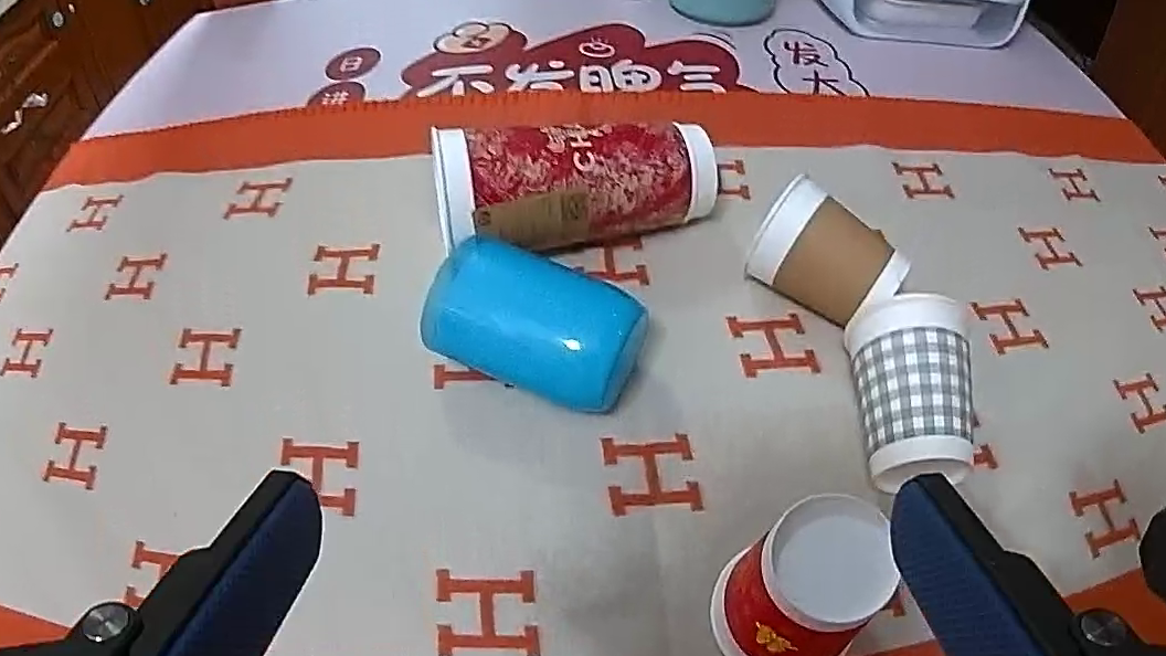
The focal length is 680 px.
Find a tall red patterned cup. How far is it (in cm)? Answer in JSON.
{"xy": [543, 189], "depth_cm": 38.9}
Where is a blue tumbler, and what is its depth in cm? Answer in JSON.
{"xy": [555, 332], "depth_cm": 33.3}
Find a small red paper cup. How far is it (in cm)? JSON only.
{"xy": [788, 607], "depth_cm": 22.2}
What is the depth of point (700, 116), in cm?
55.1
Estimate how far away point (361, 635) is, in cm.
27.5
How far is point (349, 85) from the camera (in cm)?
59.3
